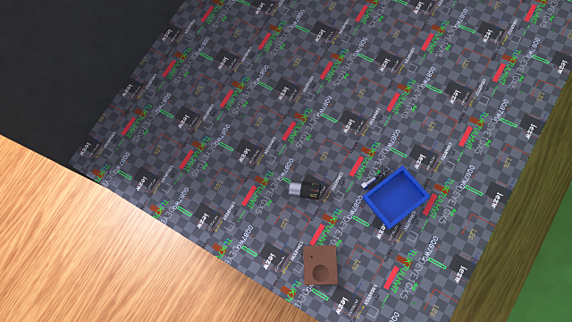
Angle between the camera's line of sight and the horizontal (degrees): 71°
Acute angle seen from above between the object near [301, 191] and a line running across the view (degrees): 10°
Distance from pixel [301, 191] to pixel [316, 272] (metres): 0.161 m
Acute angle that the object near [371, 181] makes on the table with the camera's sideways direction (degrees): 33°
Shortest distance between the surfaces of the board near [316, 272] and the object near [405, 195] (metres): 0.102 m
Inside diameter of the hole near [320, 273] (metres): 0.032 m
